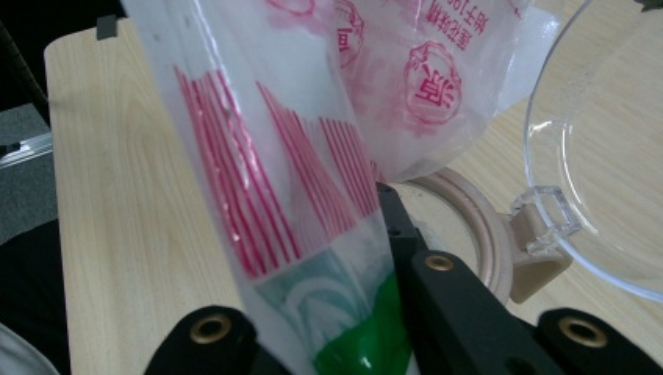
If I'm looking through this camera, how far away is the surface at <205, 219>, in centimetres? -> 23.5
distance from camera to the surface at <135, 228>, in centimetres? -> 23.3
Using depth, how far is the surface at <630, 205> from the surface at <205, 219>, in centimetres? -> 28.8
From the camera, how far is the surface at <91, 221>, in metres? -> 0.238
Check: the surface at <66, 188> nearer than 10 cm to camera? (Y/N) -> N
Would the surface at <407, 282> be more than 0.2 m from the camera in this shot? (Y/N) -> N
